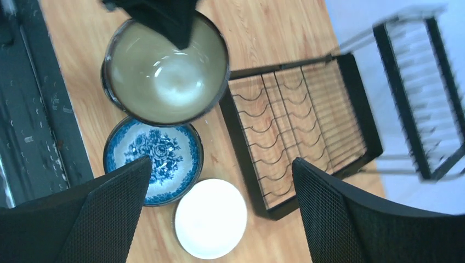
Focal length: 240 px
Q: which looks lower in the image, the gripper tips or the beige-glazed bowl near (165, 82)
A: The gripper tips
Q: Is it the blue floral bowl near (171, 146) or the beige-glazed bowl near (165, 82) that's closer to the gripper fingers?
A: The beige-glazed bowl
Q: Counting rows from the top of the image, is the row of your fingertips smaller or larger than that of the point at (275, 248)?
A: Smaller
